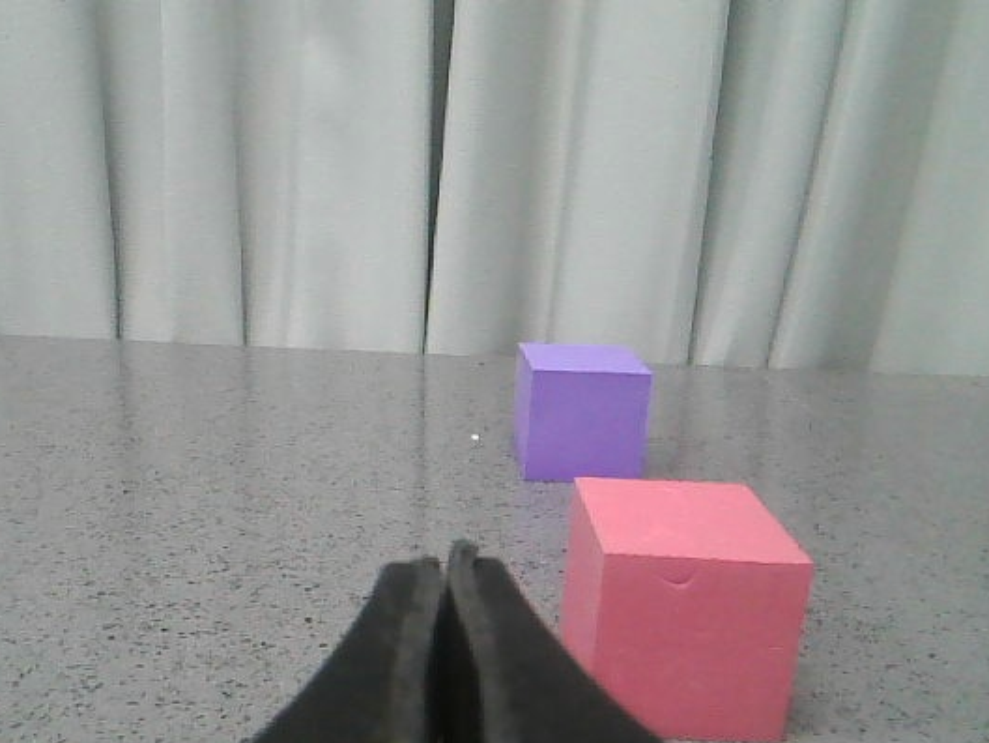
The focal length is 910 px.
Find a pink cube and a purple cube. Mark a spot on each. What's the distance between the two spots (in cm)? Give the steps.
Pink cube: pixel (687, 584), depth ≈ 26.1 cm
Purple cube: pixel (582, 397), depth ≈ 46.1 cm
Difference across the image ≈ 5.5 cm
Depth difference = 46.1 - 26.1 = 20.0 cm
Distance = √(difference across the image² + depth difference²) = √(5.5² + 20.0²) = 20.7 cm
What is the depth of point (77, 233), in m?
0.699
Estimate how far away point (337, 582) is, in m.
0.361
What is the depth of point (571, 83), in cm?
67.9
